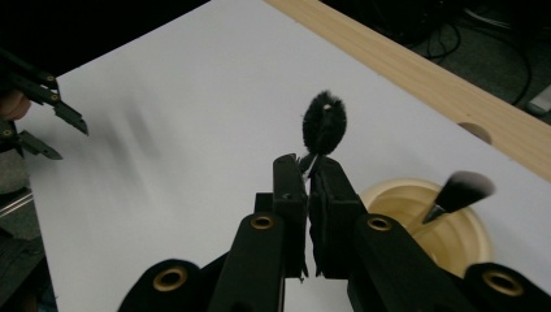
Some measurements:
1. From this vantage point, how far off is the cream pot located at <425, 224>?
21.6 centimetres
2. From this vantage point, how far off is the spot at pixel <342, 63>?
44.4 centimetres
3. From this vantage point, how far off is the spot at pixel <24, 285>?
39.3 centimetres
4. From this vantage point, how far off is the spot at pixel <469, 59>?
131.1 centimetres
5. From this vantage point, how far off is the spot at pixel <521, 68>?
123.7 centimetres
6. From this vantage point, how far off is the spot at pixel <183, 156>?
39.2 centimetres
